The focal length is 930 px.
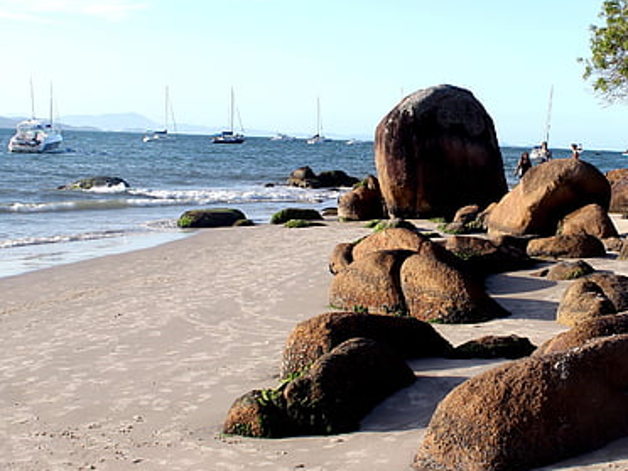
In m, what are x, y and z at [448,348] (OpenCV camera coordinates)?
(1.17, 0.98, 8.05)

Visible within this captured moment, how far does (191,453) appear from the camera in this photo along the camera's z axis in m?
6.19

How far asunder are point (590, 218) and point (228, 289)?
594 cm

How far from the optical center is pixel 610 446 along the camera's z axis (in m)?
5.52

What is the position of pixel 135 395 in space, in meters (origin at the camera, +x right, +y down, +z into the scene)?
(-1.41, 1.27, 7.67)

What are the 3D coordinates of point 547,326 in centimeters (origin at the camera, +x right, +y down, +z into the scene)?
(233, 91, 916)

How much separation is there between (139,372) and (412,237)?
4.00m

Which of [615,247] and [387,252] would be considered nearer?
[387,252]

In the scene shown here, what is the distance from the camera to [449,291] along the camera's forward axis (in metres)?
9.67

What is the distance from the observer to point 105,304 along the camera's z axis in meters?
12.0

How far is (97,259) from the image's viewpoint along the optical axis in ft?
55.0

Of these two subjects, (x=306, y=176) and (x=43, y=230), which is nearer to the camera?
(x=43, y=230)

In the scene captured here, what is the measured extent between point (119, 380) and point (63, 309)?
3.82 metres

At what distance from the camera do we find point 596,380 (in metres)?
5.57

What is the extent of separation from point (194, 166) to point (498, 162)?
1818 inches

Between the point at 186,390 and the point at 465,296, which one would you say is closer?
the point at 186,390

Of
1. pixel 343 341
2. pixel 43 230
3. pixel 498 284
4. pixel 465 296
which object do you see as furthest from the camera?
pixel 43 230

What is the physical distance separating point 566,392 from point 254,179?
45132 mm

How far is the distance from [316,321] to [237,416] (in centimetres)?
153

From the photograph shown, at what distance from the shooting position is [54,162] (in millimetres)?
60130

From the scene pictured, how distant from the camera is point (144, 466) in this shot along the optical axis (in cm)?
602

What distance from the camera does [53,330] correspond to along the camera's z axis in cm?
1048

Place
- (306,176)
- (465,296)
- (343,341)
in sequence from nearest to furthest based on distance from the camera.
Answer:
(343,341), (465,296), (306,176)
